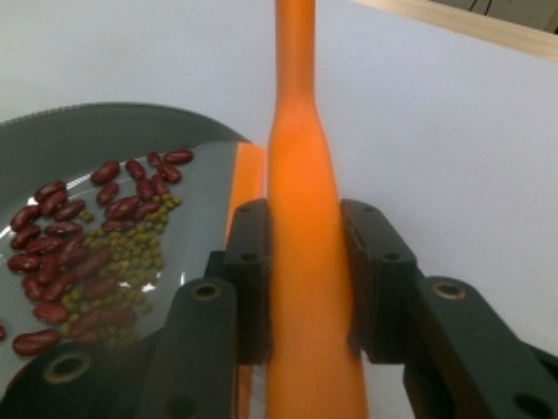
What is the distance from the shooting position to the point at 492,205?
0.666 feet

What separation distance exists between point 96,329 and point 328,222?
11.1 cm

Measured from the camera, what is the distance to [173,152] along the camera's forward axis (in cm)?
22.2

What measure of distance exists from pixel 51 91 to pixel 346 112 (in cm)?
20.9

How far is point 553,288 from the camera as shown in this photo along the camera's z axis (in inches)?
6.77

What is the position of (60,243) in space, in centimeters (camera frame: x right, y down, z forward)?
(-10.6, 1.6, 17.9)

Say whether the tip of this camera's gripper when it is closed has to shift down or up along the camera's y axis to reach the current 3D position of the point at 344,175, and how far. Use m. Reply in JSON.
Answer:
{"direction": "up", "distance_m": 0.026}

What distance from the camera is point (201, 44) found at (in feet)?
1.017

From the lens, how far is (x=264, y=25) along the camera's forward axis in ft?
1.086

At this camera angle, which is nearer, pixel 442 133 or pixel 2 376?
pixel 2 376

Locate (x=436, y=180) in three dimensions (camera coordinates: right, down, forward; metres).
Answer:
(0.088, -0.016, 0.214)

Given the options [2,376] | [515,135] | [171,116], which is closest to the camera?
[2,376]

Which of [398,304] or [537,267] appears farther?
[537,267]

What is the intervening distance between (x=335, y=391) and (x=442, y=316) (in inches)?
1.03

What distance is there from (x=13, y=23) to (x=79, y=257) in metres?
0.285

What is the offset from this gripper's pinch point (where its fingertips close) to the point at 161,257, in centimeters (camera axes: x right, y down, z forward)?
(-6.2, 1.6, 6.6)

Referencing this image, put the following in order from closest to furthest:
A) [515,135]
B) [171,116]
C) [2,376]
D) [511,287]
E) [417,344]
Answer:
[417,344]
[2,376]
[511,287]
[171,116]
[515,135]

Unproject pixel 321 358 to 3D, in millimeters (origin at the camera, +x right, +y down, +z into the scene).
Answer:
(9, 31, 78)

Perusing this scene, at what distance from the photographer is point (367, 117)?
249 mm

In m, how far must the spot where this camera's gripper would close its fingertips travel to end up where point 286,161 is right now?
0.034

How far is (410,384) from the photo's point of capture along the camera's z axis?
0.241ft

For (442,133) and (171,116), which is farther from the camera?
(442,133)

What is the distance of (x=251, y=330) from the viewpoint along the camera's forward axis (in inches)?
3.11

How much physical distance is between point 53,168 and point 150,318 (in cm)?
10.3

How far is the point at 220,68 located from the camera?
0.286 meters

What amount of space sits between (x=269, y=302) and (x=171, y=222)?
121 mm

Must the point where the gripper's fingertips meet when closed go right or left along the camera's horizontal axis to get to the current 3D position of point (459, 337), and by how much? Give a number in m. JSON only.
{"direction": "right", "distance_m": 0.021}
